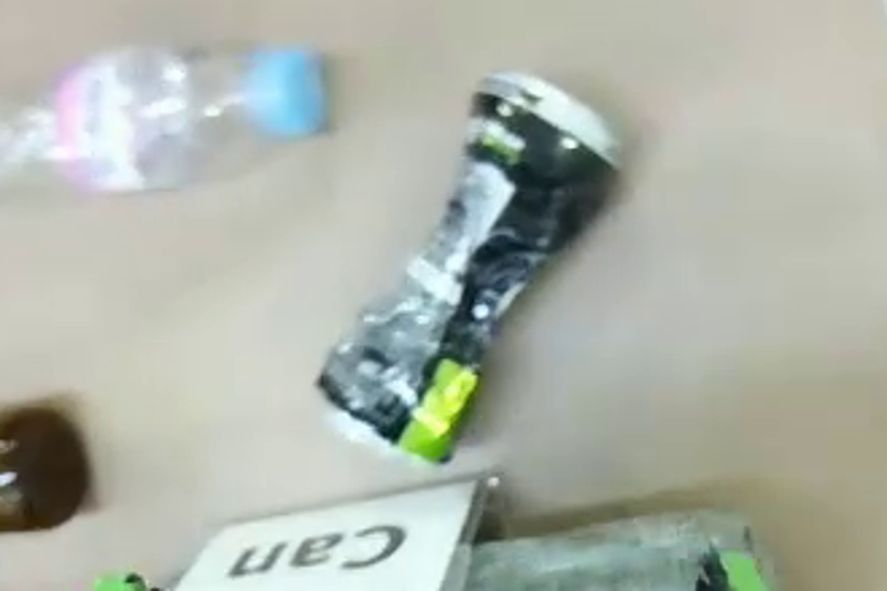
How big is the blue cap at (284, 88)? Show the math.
Actual size ≈ 3.2 cm
Edges: (284, 49), (284, 136)
Size in the image = 136 - 49 = 87 px
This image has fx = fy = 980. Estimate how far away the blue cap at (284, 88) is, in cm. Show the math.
Depth = focal length × actual size / size in the image = 980 × 3.2 / 87 = 36.0 cm
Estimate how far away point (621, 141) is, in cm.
34.2
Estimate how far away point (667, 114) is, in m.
0.337
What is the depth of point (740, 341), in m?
0.333
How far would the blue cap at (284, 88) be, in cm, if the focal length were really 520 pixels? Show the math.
Depth = focal length × actual size / size in the image = 520 × 3.2 / 87 = 19.1 cm
